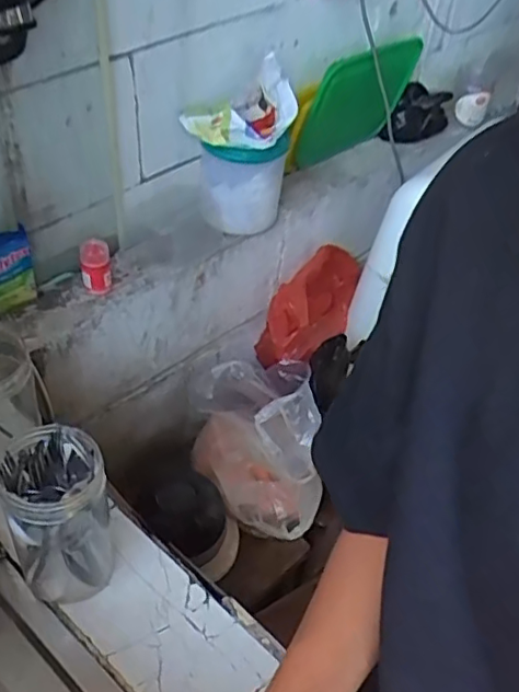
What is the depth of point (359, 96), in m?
1.190
